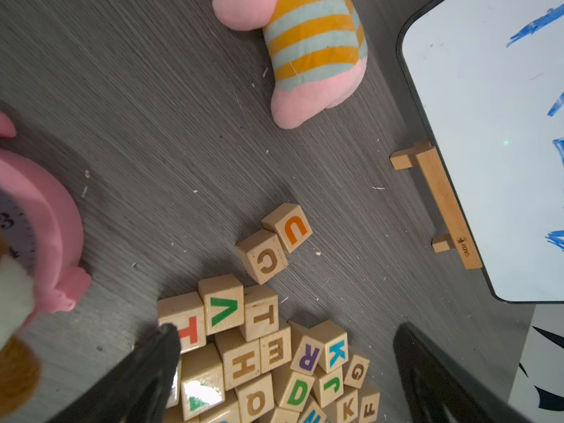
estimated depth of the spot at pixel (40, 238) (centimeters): 12
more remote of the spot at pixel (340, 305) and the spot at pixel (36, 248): spot at pixel (340, 305)
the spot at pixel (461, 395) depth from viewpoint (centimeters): 6
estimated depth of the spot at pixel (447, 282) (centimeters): 40
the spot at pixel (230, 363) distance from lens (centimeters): 18
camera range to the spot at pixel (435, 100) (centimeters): 24
